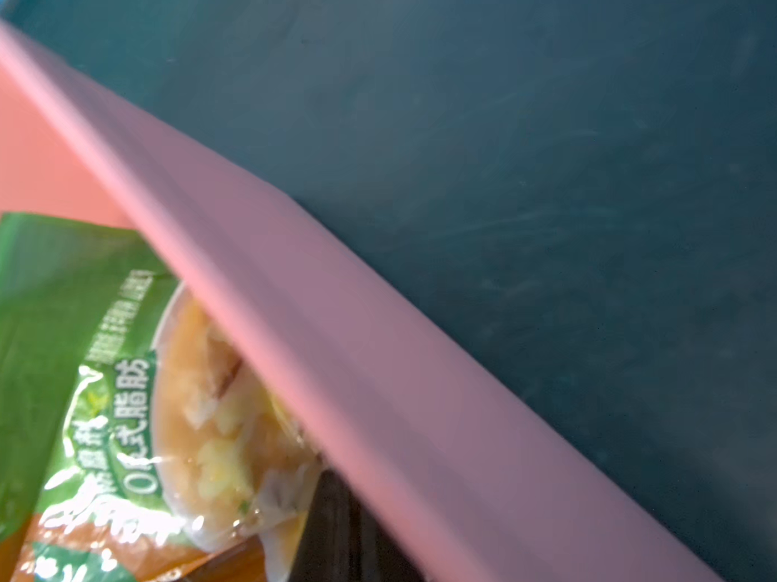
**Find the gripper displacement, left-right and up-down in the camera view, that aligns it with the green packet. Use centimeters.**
5.8 to the left, then 1.5 up

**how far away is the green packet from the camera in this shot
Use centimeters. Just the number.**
9.0

